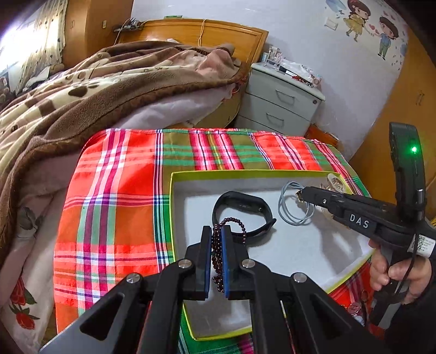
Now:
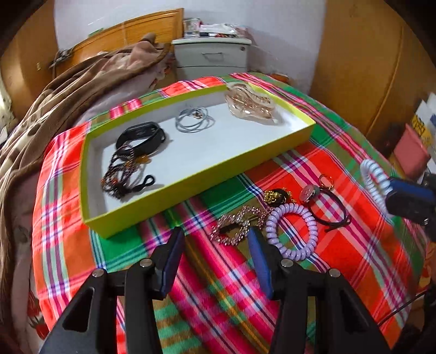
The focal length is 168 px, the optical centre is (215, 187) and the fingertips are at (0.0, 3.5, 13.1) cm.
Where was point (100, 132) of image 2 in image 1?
[189, 178]
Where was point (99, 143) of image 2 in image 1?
[181, 187]
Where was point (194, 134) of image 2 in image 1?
[296, 229]
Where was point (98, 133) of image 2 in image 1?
[186, 177]
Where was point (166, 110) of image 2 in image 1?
[270, 182]
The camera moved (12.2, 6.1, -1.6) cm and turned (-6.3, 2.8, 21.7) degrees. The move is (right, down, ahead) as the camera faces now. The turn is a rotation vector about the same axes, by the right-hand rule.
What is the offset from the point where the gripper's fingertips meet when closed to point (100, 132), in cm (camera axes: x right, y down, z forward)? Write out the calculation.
Match in image 1: (189, 178)
Lens distortion: too large to triangulate
Depth by eye ≈ 18.6 cm
Right of the camera ≈ -16.1 cm
Down from the camera ≈ -7.6 cm
Offset = (right, down, depth) - fingertips = (-16.1, -7.6, 18.6) - (0.0, 3.5, 13.1) = (-16.1, -11.1, 5.5) cm
Would the fingertips close on that exact spot? no
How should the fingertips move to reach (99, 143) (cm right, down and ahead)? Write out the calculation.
Match in image 1: (181, 187)
Lens distortion: too large to triangulate
Depth by eye ≈ 19.2 cm
Right of the camera ≈ -16.7 cm
Down from the camera ≈ -6.2 cm
Offset = (right, down, depth) - fingertips = (-16.7, -6.2, 19.2) - (0.0, 3.5, 13.1) = (-16.7, -9.7, 6.1) cm
Would the fingertips close on that exact spot? no
